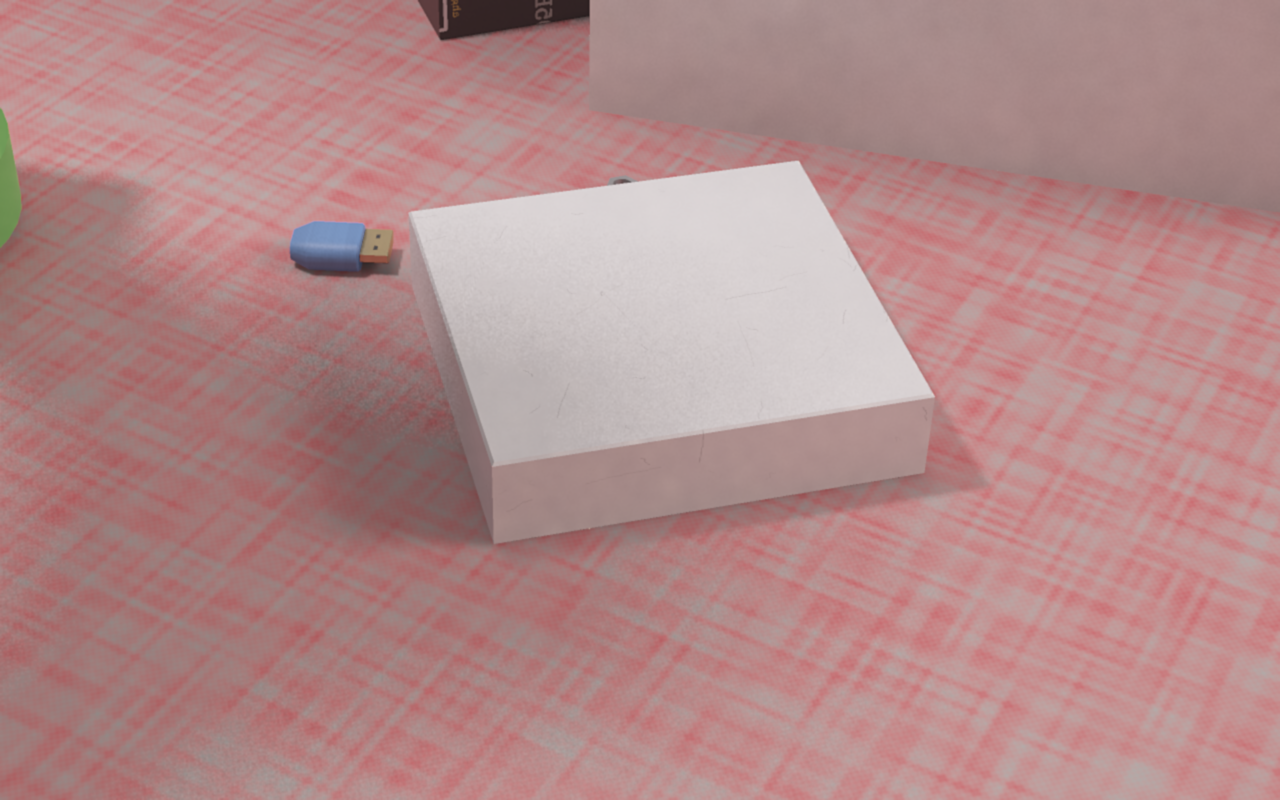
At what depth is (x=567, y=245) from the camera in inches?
26.29

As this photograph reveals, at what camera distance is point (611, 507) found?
61.2cm

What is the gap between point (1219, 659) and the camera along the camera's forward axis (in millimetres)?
583

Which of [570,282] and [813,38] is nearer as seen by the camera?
[570,282]

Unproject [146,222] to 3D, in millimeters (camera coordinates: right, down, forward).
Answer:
(-159, -57, 722)

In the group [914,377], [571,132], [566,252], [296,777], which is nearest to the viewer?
[296,777]

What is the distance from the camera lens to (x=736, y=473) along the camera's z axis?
617mm

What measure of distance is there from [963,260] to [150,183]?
0.267m

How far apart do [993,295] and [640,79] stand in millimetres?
149

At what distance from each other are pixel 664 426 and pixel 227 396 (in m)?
0.137

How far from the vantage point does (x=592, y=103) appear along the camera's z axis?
0.778 m

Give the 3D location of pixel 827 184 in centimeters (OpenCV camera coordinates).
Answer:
(6.2, -7.2, 74.9)

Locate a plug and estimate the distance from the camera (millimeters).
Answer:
(339,245), 698 millimeters

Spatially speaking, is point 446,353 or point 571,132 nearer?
point 446,353

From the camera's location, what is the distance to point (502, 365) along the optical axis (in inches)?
24.53

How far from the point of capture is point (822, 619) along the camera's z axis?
59.1cm

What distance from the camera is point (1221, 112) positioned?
0.724m

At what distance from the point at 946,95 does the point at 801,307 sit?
0.439 feet
